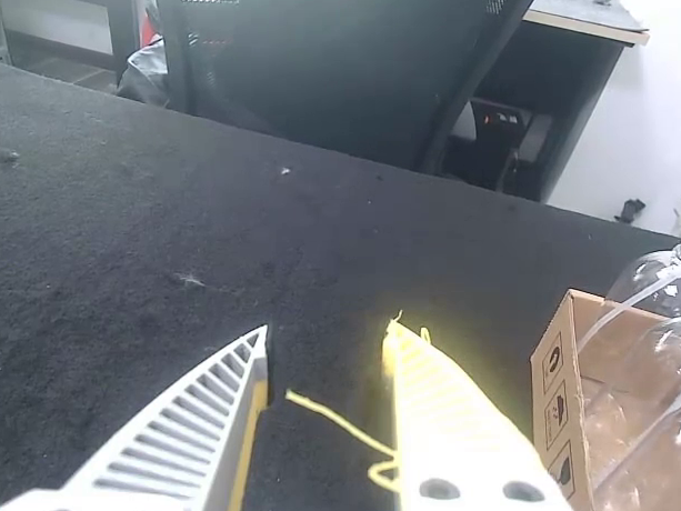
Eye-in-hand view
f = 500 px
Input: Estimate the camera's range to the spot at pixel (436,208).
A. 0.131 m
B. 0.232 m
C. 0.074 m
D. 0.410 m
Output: D
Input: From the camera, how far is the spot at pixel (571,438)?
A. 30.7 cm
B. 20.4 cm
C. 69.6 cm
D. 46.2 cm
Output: B
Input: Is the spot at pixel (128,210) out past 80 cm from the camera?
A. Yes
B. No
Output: B
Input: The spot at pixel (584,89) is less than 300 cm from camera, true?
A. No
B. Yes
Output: B
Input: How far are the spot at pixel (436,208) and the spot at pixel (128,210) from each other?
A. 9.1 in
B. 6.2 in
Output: A
